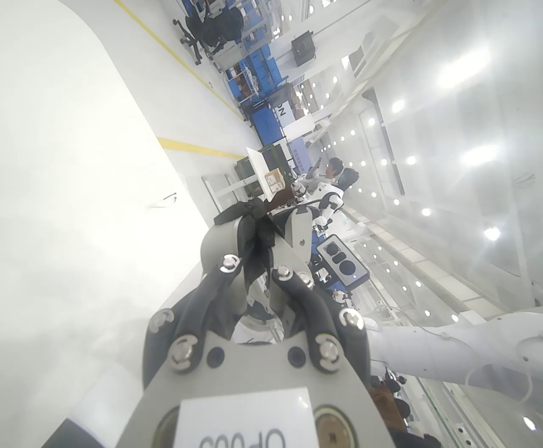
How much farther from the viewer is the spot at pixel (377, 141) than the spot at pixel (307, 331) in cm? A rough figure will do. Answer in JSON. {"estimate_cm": 549}
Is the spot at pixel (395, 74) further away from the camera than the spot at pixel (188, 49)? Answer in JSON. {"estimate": true}
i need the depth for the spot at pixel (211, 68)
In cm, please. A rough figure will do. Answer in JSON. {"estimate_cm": 418}
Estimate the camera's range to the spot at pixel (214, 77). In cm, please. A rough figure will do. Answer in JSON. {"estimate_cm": 414}
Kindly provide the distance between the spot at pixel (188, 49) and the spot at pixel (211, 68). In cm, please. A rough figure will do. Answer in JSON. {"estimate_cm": 99}
